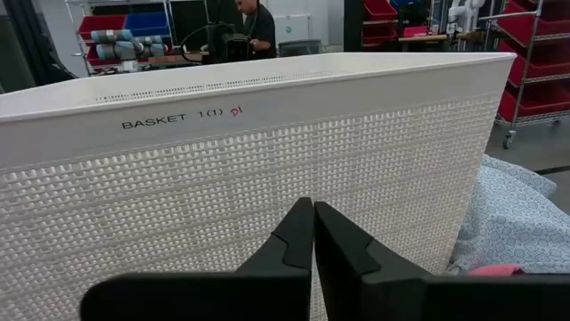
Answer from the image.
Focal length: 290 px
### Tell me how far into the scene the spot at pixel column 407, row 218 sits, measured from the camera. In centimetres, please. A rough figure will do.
21 centimetres

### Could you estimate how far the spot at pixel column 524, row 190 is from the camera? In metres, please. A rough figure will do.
0.27 metres

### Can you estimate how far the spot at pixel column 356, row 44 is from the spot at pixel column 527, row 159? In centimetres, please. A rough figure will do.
309 centimetres

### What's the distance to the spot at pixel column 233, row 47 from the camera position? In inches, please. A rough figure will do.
22 inches

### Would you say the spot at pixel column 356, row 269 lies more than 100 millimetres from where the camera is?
nope

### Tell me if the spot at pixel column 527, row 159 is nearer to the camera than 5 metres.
yep

